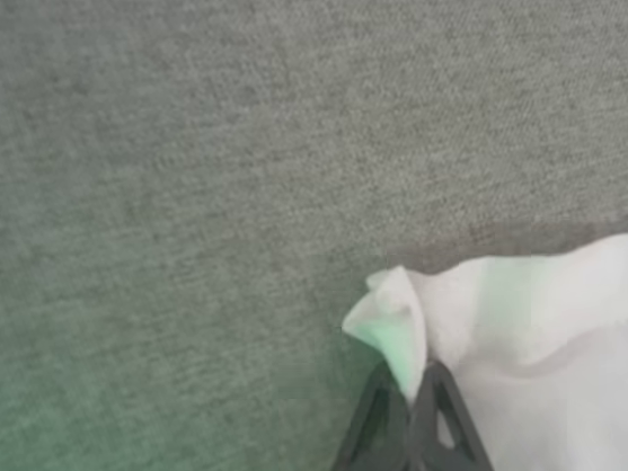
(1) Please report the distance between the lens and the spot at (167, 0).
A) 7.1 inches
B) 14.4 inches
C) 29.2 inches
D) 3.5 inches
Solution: D) 3.5 inches
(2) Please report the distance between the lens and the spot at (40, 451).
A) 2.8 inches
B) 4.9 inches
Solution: A) 2.8 inches
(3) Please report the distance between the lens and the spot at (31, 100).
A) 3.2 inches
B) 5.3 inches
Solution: A) 3.2 inches
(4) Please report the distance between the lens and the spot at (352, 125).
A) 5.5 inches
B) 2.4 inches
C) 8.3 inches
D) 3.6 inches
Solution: D) 3.6 inches
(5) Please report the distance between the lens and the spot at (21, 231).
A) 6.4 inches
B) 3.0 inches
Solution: B) 3.0 inches
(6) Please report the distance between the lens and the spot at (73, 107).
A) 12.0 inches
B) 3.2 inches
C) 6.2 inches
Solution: B) 3.2 inches
